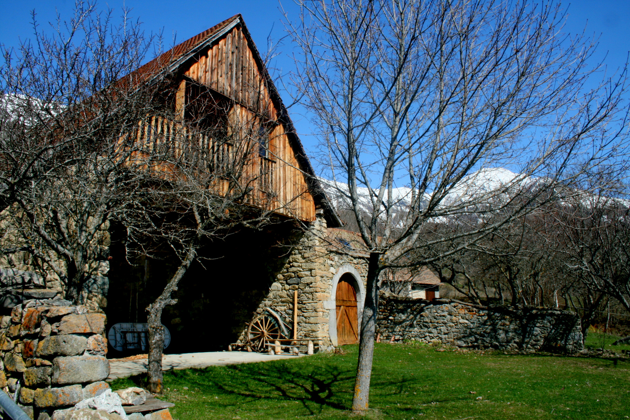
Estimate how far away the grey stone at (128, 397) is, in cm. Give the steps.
Edge pixels: (113, 391), (147, 391)
Real size ≈ 32.4 cm
Apparent size = 147 - 113 = 34 px
Focal length ≈ 400 px
Distance = focal length · real size / apparent size = 400 · 32.4 / 34 = 381.2 cm
